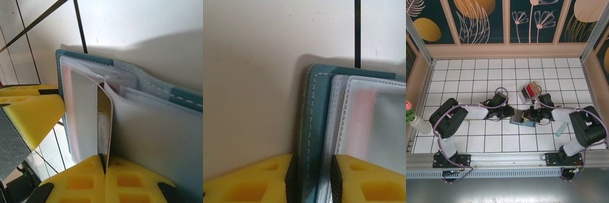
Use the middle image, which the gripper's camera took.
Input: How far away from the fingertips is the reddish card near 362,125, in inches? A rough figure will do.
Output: 1 in away.
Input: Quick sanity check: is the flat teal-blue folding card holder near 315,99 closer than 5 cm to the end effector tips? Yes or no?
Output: yes
